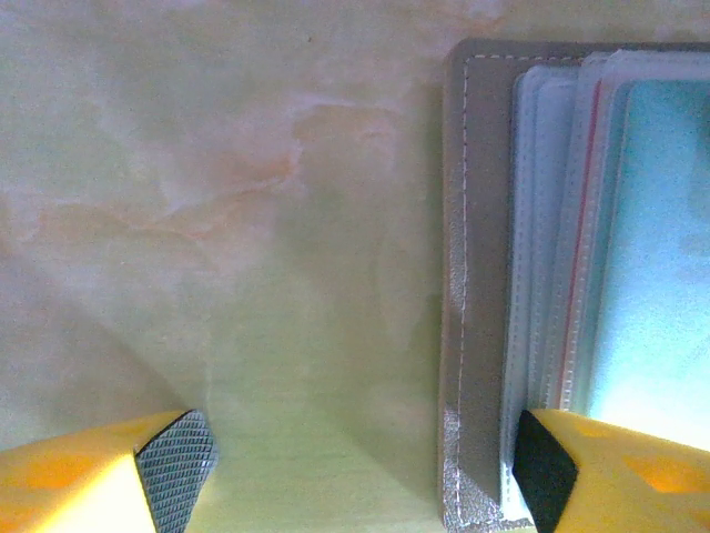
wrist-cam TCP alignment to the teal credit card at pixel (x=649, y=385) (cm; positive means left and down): [-6.4, -0.3]
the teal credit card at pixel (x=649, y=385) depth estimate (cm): 9.6
